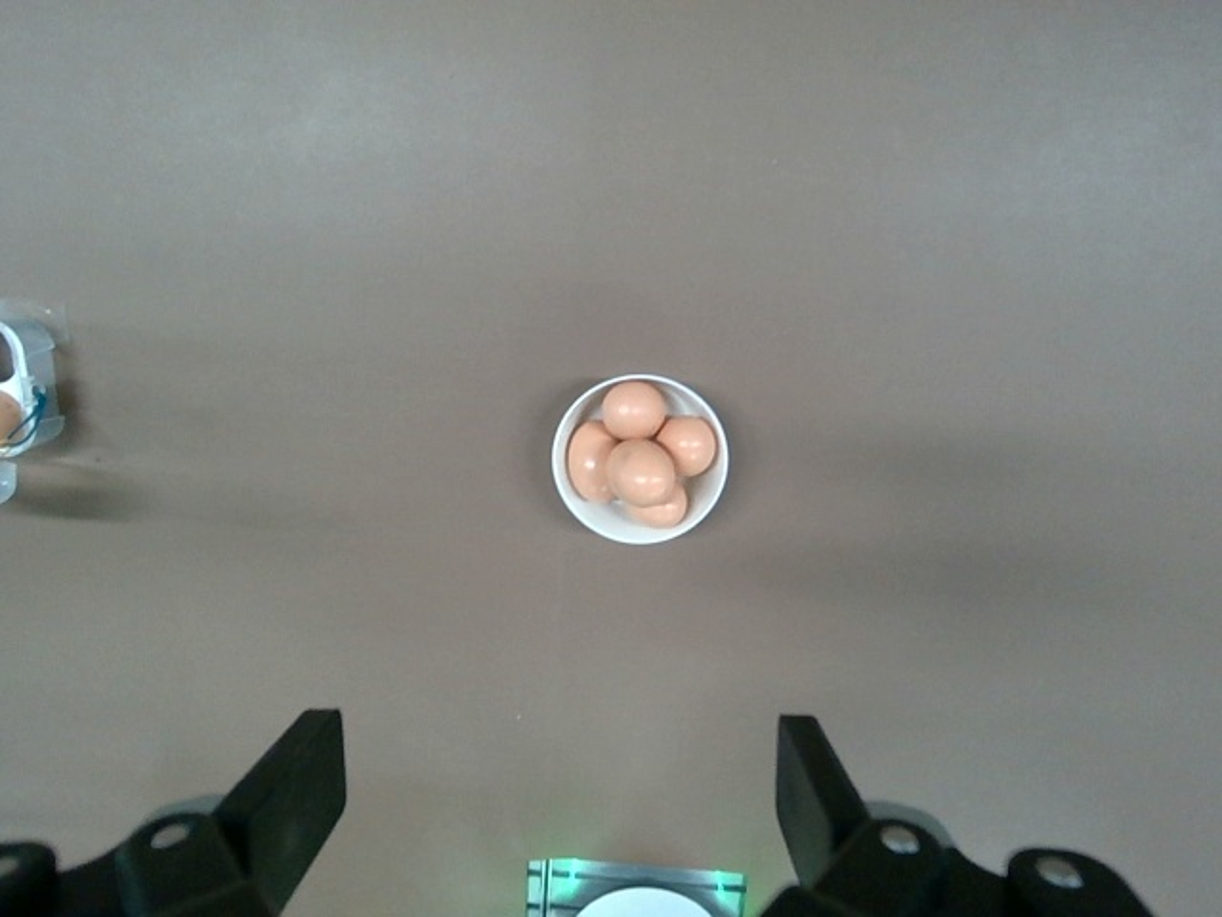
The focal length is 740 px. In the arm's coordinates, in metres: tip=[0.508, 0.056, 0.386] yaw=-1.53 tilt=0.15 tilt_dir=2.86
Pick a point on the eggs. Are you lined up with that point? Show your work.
Eggs: at (642, 465)
Going straight down, the gripper lands at: (618, 422)
Gap right in the image ≈ 0.016 m
Gap up in the image ≈ -0.025 m
Image right, in the arm's axes = (cos(yaw), sin(yaw)) = (cos(-1.53), sin(-1.53)) = (0.041, -0.999)
Image up, in the arm's axes = (-sin(yaw), cos(yaw)) = (0.999, 0.041)
Move = gap right × image right + gap up × image up = 0.016 × (0.041, -0.999) + (-0.025) × (0.999, 0.041) = (-0.024, -0.017) m
Target = tip + move = (0.508, 0.056) + (-0.024, -0.017) = (0.484, 0.039) m
Distance to move = √((-0.024)² + (-0.017)²) = 0.029 m
Lined up (within 0.02 m)? 0.029 ≥ 0.02, so no
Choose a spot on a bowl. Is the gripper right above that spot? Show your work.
Bowl: at (564, 480)
Going straight down, the gripper lands at: (618, 422)
Gap right in the image ≈ -0.039 m
Gap up in the image ≈ -0.043 m
Image right, in the arm's axes = (cos(yaw), sin(yaw)) = (cos(-1.53), sin(-1.53)) = (0.041, -0.999)
Image up, in the arm's axes = (-sin(yaw), cos(yaw)) = (0.999, 0.041)
Move = gap right × image right + gap up × image up = -0.039 × (0.041, -0.999) + (-0.043) × (0.999, 0.041) = (-0.045, 0.037) m
Target = tip + move = (0.508, 0.056) + (-0.045, 0.037) = (0.463, 0.093) m
Distance to move = √((-0.045)² + 0.037²) = 0.058 m
Lined up (within 0.02 m)? 0.058 ≥ 0.02, so no
